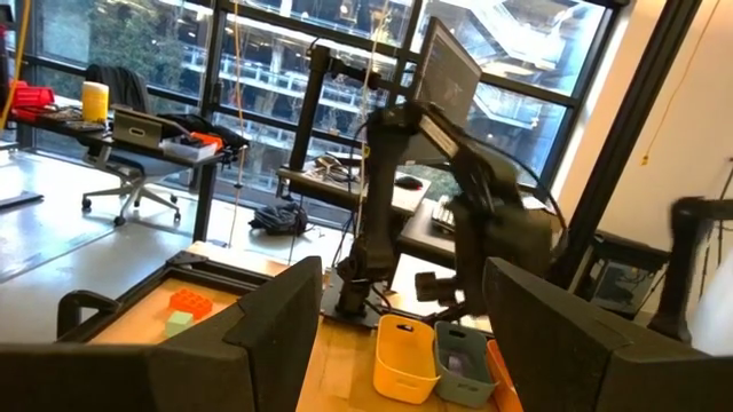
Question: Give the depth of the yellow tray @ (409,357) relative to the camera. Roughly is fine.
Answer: 0.7 metres.

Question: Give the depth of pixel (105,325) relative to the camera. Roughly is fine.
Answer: 0.6 metres.

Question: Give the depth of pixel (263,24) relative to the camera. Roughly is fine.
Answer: 3.2 metres.

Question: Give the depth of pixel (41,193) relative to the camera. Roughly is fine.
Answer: 2.8 metres.

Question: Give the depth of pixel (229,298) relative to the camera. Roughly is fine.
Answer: 0.7 metres.

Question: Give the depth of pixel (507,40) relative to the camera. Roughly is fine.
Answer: 3.3 metres.

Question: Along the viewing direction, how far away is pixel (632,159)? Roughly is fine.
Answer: 2.9 metres.

